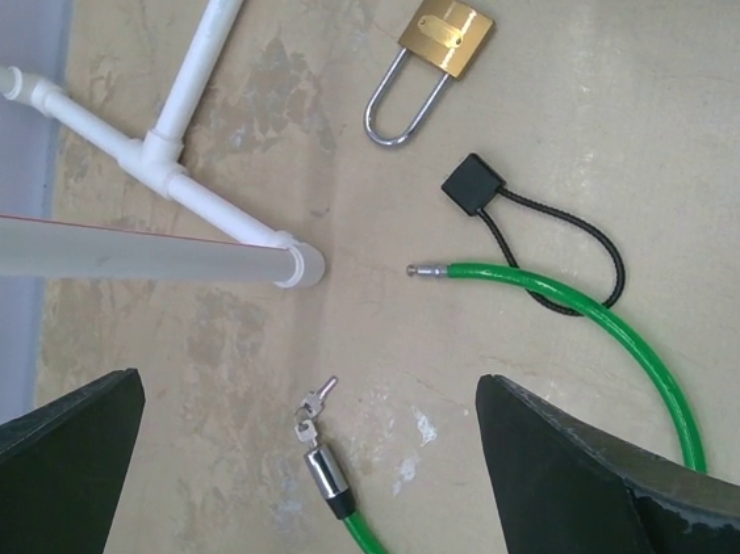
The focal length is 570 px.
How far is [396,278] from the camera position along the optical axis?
0.44 meters

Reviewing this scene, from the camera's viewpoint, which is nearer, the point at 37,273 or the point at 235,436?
the point at 37,273

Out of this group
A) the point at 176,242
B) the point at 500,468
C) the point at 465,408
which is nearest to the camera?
the point at 500,468

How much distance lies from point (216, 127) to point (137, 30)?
146mm

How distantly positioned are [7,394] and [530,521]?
681mm

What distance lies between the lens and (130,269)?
27.3 centimetres

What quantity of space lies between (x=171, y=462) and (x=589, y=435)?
0.51 metres

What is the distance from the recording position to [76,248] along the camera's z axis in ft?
0.79

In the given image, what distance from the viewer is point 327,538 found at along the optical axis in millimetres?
463

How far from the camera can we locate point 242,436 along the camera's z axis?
49.7 centimetres

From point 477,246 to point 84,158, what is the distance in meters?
0.42

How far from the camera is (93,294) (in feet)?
1.88

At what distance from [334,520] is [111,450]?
0.38 m

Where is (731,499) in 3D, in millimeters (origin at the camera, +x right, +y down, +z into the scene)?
(46, 28, 73)

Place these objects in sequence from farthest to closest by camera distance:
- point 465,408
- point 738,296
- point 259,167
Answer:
1. point 259,167
2. point 465,408
3. point 738,296

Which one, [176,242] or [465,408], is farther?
[465,408]

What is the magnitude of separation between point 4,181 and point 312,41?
370mm

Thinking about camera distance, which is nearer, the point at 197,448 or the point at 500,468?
the point at 500,468

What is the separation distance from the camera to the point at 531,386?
0.40 metres

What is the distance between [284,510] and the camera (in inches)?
18.87

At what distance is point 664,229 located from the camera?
14.58 inches

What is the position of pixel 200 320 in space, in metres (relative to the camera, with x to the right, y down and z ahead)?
(-0.158, 0.041, 0.517)

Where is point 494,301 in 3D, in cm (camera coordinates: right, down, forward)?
(8.9, 1.8, 41.1)
